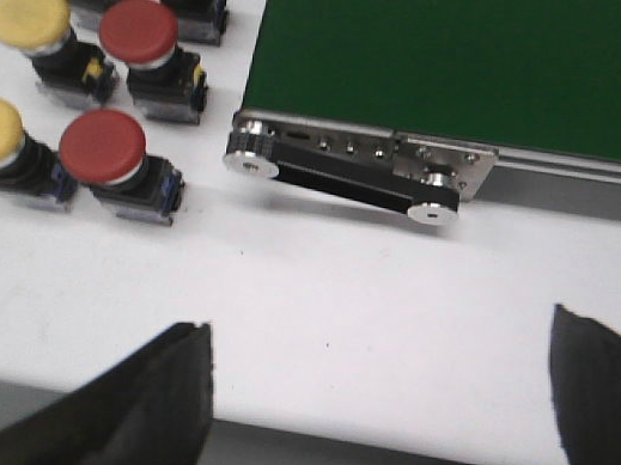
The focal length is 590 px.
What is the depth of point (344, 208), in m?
0.346
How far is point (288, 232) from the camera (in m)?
0.340
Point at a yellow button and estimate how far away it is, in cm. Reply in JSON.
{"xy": [32, 14], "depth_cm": 29.1}
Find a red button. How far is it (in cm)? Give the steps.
Pixel: (104, 144)
Edges: (60, 147), (145, 147)
Size in the image = 145 - 60 = 85 px
Actual size ≈ 3.8 cm
Distance from the camera = focal length · actual size / size in the image = 590 · 3.8 / 85 = 26.4 cm
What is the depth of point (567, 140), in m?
0.289
